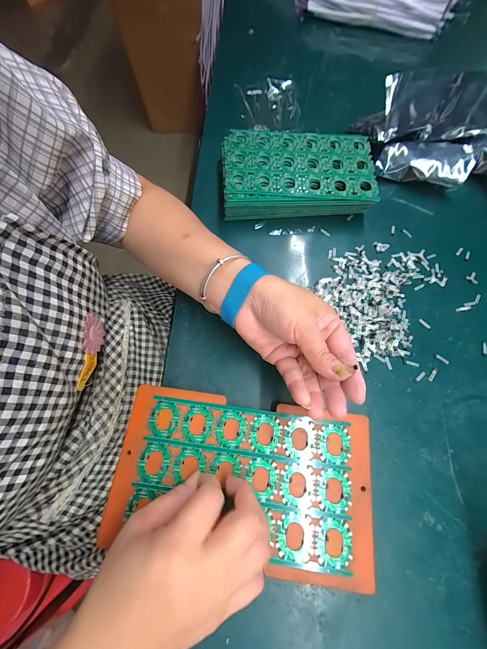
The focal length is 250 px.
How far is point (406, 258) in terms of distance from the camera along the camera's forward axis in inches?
13.00

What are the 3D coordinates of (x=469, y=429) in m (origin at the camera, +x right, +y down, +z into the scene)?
(0.237, 0.111, 0.258)

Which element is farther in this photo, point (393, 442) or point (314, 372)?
point (393, 442)

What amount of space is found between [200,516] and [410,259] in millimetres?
372

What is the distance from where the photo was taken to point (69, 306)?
0.21 metres

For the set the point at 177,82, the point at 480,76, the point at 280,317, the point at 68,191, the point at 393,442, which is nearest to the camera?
the point at 280,317

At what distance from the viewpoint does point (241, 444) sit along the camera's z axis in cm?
23.9

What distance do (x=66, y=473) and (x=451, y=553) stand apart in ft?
1.21

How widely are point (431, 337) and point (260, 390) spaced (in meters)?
0.21

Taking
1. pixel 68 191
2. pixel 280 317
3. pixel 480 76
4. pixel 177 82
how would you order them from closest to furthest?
pixel 280 317 < pixel 68 191 < pixel 480 76 < pixel 177 82

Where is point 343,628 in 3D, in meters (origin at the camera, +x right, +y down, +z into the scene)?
(0.084, 0.254, 0.206)

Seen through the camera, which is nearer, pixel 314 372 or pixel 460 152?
pixel 314 372

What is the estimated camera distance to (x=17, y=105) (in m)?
0.15

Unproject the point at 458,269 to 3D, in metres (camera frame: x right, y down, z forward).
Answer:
(0.285, -0.073, 0.326)

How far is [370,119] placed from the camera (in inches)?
15.26

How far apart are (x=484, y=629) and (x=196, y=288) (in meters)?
0.38

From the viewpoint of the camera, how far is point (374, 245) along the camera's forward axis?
0.34 meters

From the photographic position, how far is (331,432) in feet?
0.80

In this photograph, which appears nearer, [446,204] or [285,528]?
[285,528]

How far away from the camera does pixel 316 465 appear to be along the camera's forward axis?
23.3cm

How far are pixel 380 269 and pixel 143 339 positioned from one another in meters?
0.33

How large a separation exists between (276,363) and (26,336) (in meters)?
0.19

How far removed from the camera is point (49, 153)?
174 millimetres
